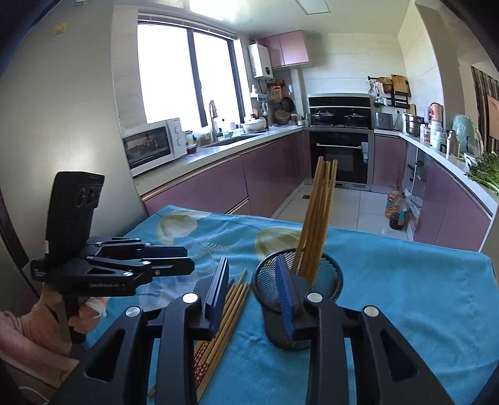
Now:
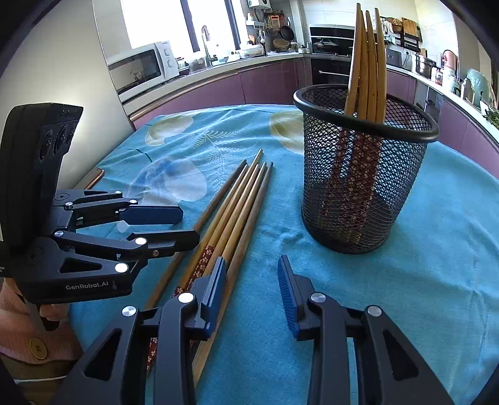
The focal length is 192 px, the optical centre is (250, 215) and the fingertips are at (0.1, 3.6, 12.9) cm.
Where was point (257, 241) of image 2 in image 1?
[234, 340]
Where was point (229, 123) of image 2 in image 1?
[225, 237]
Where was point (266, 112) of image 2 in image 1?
[254, 228]
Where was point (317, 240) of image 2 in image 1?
[270, 341]
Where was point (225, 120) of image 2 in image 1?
[222, 233]
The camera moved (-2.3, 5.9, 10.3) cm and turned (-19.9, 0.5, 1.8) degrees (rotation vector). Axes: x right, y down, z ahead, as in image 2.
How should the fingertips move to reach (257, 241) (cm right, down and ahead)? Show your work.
Same point in image 1: (234, 340)
Lens distortion: too large to triangulate
Estimated depth ≈ 14.5 cm
Right of the camera = (x − centre x) × depth ÷ focal length = (257 − 250) × 14.5 ÷ 192 = 0.5 cm
Down from the camera = (y − centre y) × depth ÷ focal length = (241 − 215) × 14.5 ÷ 192 = 2.0 cm
Offset = (right, down, depth) − fingertips = (0.5, 2.0, 14.5) − (0.1, 3.6, 12.9) = (0.4, -1.6, 1.6) cm
Would closing now pinch that exact spot? no
